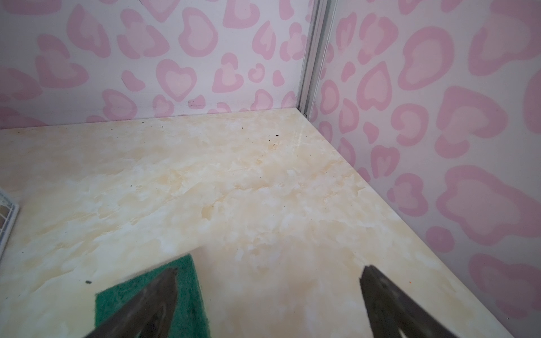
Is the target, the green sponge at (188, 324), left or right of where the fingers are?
left
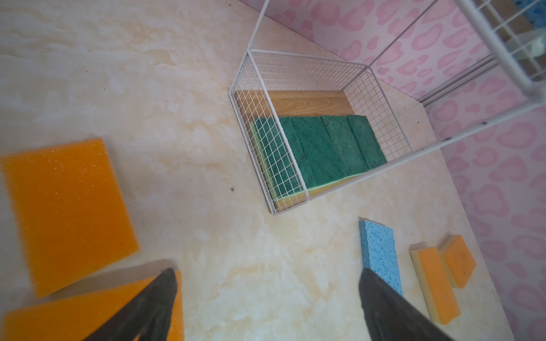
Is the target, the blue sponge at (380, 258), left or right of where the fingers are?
right
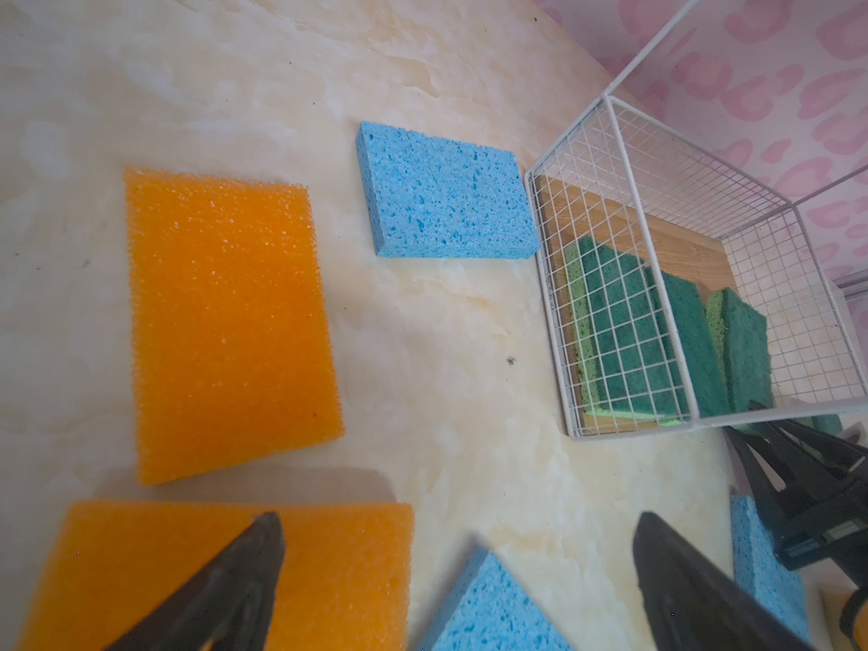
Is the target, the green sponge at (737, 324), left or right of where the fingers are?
right
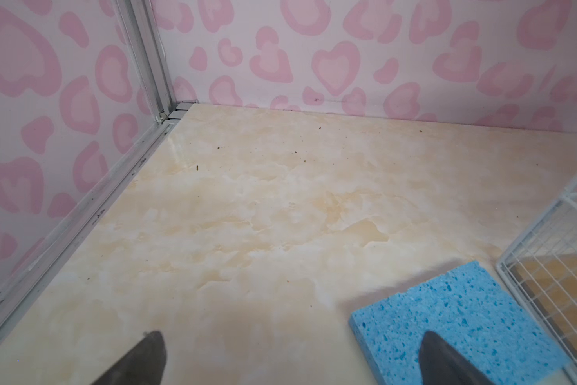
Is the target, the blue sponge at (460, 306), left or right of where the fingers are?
right
